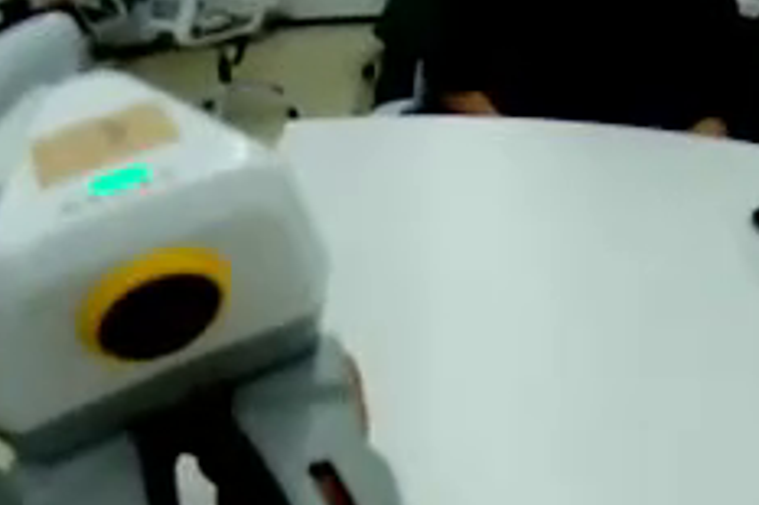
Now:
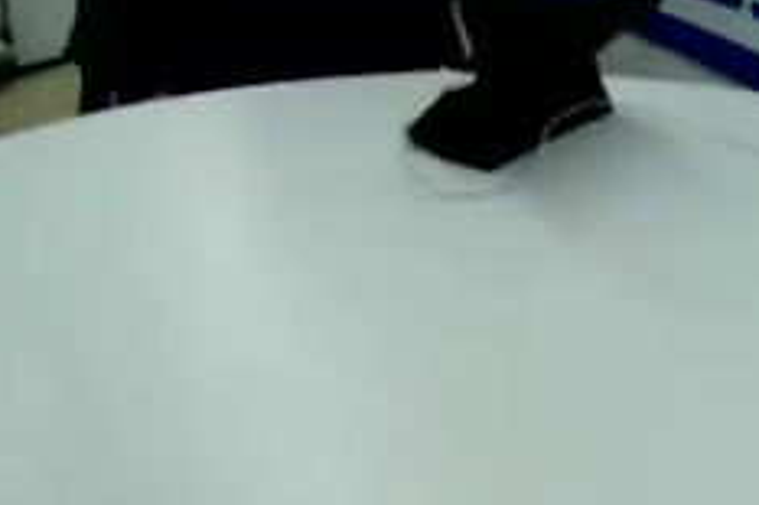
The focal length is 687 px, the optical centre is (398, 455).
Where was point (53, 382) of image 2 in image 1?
[493, 384]
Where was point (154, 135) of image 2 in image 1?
[522, 157]
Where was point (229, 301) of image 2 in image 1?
[634, 346]
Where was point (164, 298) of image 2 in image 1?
[577, 329]
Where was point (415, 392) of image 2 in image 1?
out of view
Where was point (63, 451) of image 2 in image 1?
[514, 447]
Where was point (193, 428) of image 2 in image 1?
[622, 452]
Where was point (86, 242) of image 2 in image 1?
[490, 255]
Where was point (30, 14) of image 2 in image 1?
out of view
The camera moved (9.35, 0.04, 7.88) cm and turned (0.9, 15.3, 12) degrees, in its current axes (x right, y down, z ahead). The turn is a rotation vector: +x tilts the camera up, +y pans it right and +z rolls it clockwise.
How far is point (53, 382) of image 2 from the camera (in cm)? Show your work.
Same point in image 1: (493, 384)
Lens distortion: too large to triangulate
Depth by eye ≈ 26.1 cm
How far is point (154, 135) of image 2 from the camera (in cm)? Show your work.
Same point in image 1: (522, 157)
Lens distortion: too large to triangulate
Depth by eye ≈ 46.0 cm
